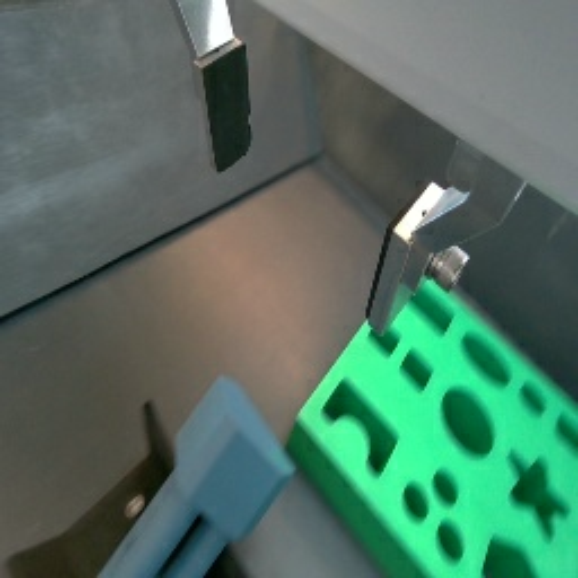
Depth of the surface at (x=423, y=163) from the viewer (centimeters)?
49.9 centimeters
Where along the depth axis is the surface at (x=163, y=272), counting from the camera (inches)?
15.9 inches
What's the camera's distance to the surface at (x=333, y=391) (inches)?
12.5 inches
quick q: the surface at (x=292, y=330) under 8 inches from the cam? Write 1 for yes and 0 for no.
0
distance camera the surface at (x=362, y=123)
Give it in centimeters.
54.5 centimeters
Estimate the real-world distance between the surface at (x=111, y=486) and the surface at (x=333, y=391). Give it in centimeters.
19.4 centimeters
